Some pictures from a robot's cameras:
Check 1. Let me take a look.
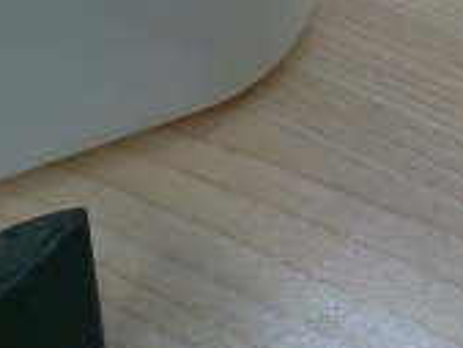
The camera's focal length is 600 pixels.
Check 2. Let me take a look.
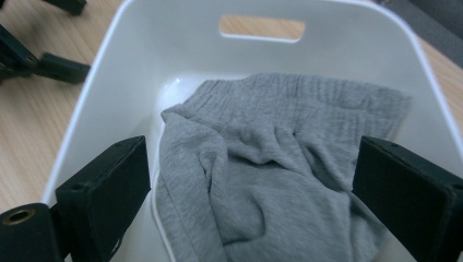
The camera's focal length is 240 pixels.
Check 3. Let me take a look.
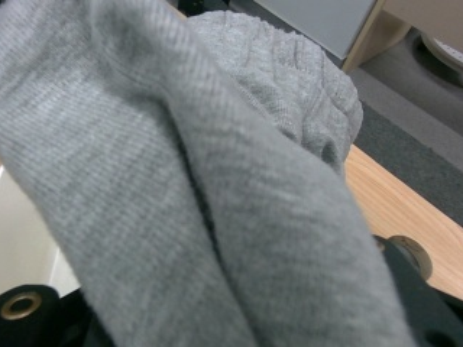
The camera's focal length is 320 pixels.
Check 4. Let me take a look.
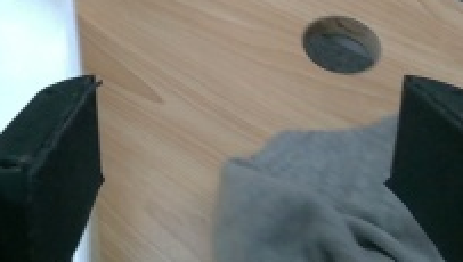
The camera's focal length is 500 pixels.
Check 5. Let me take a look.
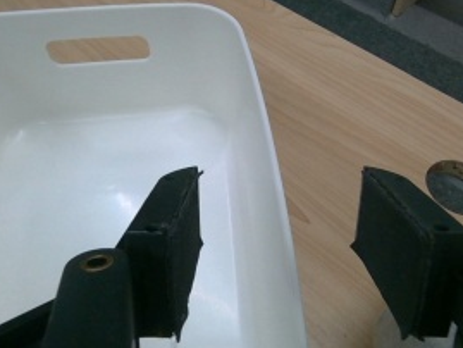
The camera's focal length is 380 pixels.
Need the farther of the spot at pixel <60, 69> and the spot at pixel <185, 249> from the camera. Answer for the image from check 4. spot at pixel <60, 69>
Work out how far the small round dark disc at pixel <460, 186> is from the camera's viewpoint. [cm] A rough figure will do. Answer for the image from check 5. 28
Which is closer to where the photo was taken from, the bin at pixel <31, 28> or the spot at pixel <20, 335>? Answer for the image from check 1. spot at pixel <20, 335>
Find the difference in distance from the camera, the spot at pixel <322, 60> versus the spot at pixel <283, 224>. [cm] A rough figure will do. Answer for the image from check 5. 21
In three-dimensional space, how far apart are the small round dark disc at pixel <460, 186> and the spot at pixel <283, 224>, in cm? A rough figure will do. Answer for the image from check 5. 21
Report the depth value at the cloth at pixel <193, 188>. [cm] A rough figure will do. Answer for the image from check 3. 6
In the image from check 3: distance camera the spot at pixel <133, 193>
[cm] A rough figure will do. 6
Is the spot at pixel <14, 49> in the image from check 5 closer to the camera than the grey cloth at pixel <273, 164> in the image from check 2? No.
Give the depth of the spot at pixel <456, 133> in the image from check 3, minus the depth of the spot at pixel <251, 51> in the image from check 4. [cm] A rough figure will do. 110
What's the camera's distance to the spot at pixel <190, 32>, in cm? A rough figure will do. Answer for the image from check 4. 32
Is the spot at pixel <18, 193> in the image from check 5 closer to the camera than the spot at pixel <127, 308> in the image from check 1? No.
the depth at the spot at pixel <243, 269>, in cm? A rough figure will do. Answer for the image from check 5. 24
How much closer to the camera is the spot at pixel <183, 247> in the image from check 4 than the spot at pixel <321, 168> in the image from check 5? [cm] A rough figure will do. 4
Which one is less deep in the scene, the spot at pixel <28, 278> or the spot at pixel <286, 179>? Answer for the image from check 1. spot at pixel <28, 278>
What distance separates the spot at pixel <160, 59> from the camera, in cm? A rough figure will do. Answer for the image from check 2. 22
